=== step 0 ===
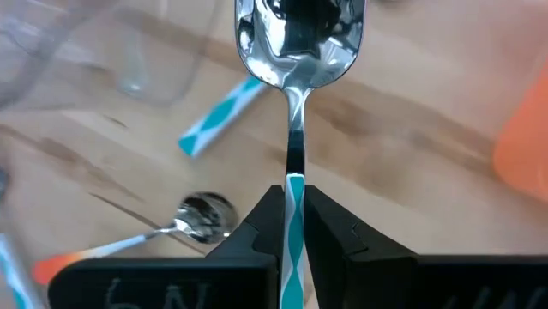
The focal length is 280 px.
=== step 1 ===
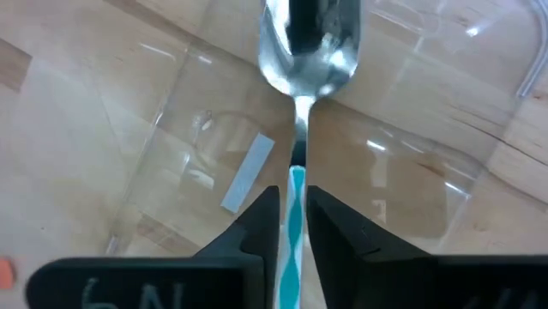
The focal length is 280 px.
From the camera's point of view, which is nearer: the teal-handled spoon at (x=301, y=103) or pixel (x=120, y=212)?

teal-handled spoon at (x=301, y=103)

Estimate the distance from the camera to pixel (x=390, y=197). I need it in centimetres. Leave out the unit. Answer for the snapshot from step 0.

17.0

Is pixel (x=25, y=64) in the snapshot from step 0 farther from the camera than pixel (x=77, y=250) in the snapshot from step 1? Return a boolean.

True

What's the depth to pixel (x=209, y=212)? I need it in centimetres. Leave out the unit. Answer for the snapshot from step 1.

14.2

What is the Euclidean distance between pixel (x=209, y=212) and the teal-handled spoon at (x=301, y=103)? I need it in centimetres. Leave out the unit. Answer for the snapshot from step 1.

7.1

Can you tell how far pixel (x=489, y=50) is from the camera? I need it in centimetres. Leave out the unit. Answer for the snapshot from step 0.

15.8

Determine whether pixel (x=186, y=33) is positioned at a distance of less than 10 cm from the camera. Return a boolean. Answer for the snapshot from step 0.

False

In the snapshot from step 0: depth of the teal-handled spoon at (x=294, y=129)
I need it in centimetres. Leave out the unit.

10.3

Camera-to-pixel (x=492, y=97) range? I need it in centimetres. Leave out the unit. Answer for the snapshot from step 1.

11.9

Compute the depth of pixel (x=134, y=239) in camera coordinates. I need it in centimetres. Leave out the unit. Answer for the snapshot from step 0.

19.4

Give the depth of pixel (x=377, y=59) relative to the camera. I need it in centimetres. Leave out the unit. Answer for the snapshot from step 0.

16.7

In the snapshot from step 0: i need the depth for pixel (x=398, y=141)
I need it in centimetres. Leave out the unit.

16.8

